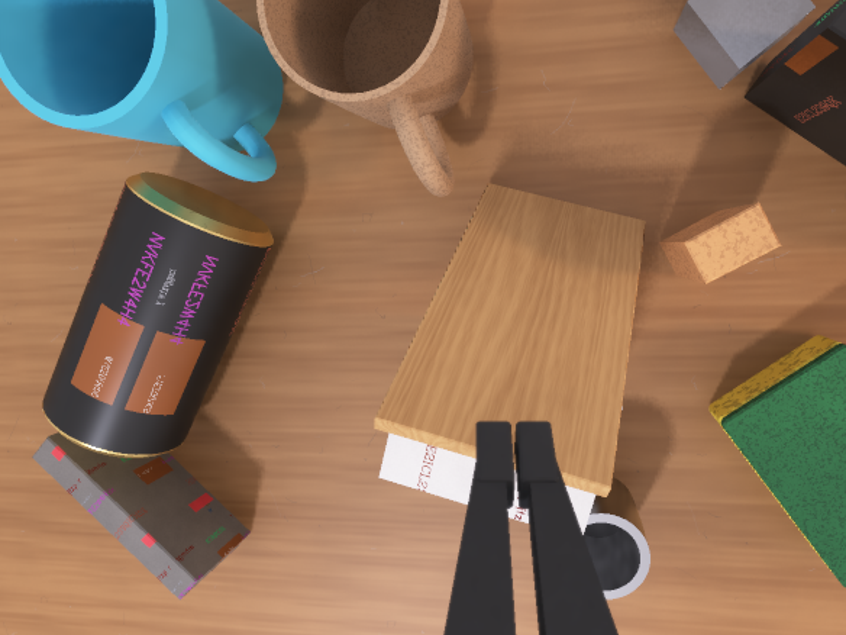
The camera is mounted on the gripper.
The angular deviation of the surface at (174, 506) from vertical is 0°.
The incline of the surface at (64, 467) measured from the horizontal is 1°.
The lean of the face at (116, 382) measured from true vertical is 71°.
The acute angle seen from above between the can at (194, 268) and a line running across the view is 62°.
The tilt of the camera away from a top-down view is 15°.
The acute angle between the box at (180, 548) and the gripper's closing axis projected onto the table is 43°.
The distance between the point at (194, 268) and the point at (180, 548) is 5.5 inches.
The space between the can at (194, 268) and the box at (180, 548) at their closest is 0.5 inches.
